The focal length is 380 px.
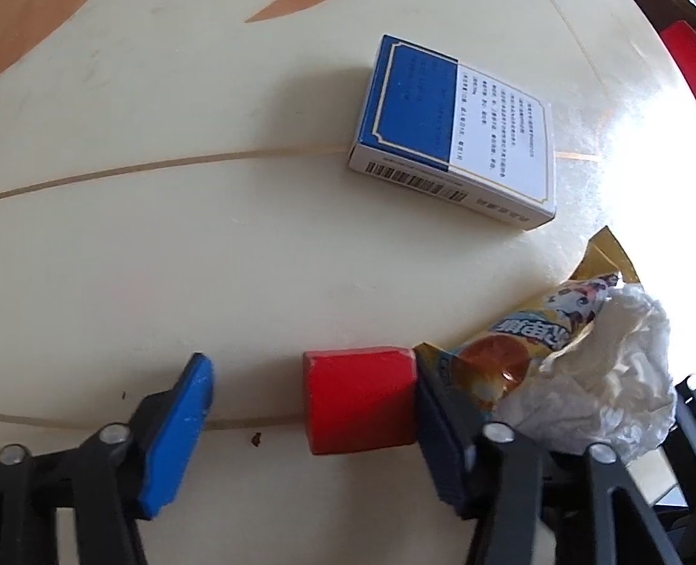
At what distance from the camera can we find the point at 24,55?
125 mm

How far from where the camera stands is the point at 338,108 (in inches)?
5.85

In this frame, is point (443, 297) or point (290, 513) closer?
point (290, 513)

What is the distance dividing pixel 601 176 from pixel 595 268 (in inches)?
2.97

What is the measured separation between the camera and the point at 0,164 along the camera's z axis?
11.6 cm

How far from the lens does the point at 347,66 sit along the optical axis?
0.154 m

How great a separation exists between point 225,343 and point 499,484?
9.7 centimetres

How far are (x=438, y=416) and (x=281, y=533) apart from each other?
8.1 centimetres

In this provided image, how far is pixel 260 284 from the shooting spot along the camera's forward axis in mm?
131

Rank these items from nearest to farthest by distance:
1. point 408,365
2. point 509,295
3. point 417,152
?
point 408,365, point 417,152, point 509,295

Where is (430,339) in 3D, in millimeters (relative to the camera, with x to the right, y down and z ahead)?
(31, 21, 138)

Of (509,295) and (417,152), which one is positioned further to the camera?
(509,295)

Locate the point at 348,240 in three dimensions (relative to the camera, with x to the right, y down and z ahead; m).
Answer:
(0.000, -0.015, 0.139)

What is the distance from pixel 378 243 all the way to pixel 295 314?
0.040 metres

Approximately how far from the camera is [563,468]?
0.237 feet

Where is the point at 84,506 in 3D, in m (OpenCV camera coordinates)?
(-0.046, 0.042, 0.048)

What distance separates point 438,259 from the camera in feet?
0.474

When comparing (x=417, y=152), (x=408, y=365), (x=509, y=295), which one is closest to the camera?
(x=408, y=365)

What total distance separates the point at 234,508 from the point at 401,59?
0.184 m

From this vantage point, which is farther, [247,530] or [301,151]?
[301,151]

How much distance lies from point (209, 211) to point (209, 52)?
8.2 centimetres

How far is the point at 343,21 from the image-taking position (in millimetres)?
159

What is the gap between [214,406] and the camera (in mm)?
120
